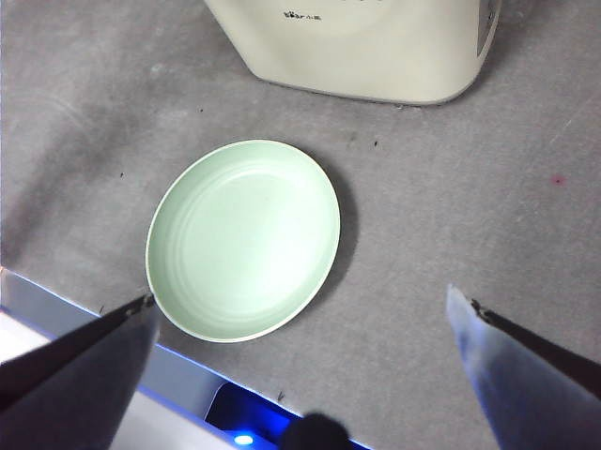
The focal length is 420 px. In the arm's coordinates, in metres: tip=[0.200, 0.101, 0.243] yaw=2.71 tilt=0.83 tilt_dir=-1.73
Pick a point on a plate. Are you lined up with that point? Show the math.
Plate: pixel (244, 234)
Where the gripper would land if it went straight down: (387, 372)
Offset right in the image ≈ -0.129 m
Offset up in the image ≈ 0.128 m
Image right, in the arm's axes = (cos(yaw), sin(yaw)) = (cos(2.71), sin(2.71)) = (-0.908, 0.418)
Image up, in the arm's axes = (-sin(yaw), cos(yaw)) = (-0.418, -0.908)
Move = offset right × image right + offset up × image up = -0.129 × (-0.908, 0.418) + 0.128 × (-0.418, -0.908) = (0.064, -0.170) m
Target = tip + move = (0.200, 0.101) + (0.064, -0.170) = (0.264, -0.069) m
Length of the move = √(0.064² + (-0.170)²) = 0.182 m
Lined up (within 0.02 m)? 0.182 ≥ 0.02, so no
